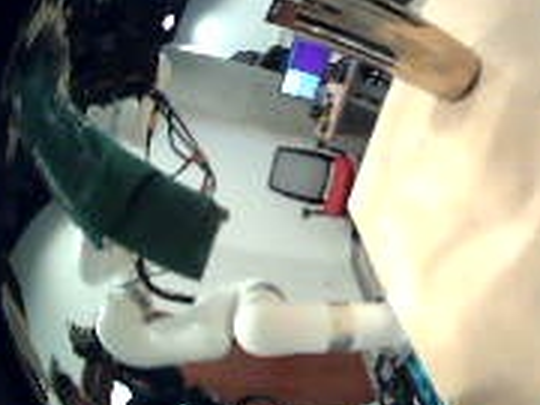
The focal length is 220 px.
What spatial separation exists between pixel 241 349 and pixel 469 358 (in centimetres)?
174.9

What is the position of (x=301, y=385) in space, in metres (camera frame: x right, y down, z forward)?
(0.075, 1.368, 1.483)

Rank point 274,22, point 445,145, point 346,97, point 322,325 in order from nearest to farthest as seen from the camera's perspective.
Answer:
point 445,145 → point 322,325 → point 346,97 → point 274,22

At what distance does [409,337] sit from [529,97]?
0.396 metres

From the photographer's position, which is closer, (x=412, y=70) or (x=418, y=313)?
(x=412, y=70)

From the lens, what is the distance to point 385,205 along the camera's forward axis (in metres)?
0.449

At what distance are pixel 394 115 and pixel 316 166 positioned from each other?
153.8 cm

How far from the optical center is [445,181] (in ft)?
0.846

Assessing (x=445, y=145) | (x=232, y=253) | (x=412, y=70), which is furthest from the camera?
(x=232, y=253)

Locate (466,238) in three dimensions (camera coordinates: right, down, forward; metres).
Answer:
(0.232, 0.051, 0.201)

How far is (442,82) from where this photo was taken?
22.8 centimetres

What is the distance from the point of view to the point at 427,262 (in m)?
0.273

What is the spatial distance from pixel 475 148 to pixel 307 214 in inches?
68.81

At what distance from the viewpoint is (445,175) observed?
0.851 ft

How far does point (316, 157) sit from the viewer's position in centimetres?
200.3

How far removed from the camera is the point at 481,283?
0.165m

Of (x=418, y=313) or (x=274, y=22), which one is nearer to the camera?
(x=418, y=313)

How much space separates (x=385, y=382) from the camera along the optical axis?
1.316 ft

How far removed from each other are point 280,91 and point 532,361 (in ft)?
8.703

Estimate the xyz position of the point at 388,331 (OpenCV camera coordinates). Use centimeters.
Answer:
(18.8, 24.3, 34.1)

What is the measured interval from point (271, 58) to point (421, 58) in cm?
331.0

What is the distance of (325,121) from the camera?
4.966 ft

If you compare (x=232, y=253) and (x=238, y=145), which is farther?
(x=238, y=145)
